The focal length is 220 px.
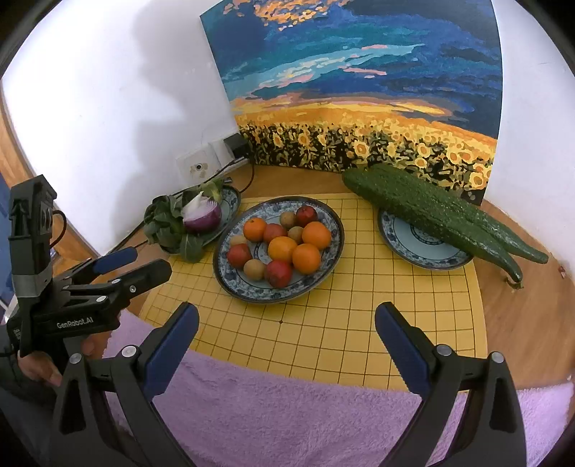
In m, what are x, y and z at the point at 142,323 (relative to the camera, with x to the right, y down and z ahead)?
(-0.221, 0.126, 0.262)

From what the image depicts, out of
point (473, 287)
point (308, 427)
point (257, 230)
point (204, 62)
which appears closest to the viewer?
point (308, 427)

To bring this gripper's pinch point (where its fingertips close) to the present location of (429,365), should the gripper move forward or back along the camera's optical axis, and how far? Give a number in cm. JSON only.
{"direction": "back", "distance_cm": 7.4}

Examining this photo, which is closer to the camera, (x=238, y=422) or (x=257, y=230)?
(x=238, y=422)

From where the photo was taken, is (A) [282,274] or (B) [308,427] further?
(A) [282,274]

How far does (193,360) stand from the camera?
21.0cm

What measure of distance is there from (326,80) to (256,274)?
0.990 ft

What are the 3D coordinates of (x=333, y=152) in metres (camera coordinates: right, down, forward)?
(0.080, -0.158, 0.367)

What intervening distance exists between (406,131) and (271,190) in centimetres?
26.5

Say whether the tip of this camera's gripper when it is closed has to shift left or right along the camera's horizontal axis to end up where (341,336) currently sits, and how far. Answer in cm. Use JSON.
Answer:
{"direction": "right", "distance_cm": 5.2}

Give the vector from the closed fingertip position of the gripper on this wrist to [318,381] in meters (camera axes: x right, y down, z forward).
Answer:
(0.027, 0.096, 0.047)

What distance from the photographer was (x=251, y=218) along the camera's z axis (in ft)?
1.025

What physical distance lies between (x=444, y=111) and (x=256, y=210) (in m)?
0.322

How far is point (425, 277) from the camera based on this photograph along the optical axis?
0.215 meters

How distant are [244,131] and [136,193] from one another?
0.972 ft

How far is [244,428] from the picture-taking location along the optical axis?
0.149m

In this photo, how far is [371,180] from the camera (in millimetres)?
267

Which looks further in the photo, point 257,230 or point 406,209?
point 257,230

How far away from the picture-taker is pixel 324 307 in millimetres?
229

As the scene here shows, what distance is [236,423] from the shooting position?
15.3cm

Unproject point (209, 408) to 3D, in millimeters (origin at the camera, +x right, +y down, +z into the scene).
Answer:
(-81, 172, 167)

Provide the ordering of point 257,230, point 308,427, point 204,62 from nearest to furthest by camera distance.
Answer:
point 308,427 → point 257,230 → point 204,62

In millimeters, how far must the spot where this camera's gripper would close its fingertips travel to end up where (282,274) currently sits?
109

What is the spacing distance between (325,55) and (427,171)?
9.31 inches

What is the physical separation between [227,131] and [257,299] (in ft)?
1.301

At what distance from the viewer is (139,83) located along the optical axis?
286mm

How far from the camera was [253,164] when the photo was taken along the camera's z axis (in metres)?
0.503
